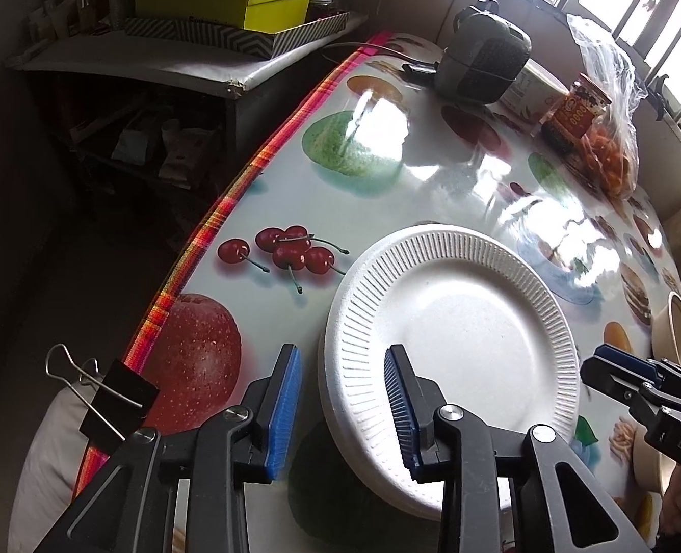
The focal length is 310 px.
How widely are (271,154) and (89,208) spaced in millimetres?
956

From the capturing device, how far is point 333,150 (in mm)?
238

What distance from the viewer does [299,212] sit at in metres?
0.20

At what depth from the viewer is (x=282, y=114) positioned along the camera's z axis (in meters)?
0.45

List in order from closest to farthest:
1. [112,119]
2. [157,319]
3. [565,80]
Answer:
[157,319], [565,80], [112,119]

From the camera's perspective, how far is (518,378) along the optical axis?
0.551ft

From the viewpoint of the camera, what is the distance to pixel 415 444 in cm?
7.2

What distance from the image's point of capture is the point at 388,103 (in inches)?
11.68

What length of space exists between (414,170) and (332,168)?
0.07m

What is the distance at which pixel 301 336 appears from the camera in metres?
0.17

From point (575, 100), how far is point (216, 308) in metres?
0.52

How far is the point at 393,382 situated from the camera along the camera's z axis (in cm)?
10.4

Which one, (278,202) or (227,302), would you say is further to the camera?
(278,202)

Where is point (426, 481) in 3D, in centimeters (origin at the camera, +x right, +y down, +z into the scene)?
(2.2, 5.3, 6.6)

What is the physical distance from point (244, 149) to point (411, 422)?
424 mm

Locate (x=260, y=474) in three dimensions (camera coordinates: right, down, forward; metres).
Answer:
(-0.020, 0.049, 0.065)

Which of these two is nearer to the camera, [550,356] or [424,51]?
[550,356]

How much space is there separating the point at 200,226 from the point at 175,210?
2.202ft

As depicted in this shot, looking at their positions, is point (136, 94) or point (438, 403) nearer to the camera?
point (438, 403)

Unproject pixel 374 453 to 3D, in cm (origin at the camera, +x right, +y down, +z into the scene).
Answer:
(1.4, 7.5, 11.7)

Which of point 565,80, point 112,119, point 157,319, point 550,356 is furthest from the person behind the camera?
point 112,119

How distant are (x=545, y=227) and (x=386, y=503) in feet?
0.93

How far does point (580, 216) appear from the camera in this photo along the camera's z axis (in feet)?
1.00
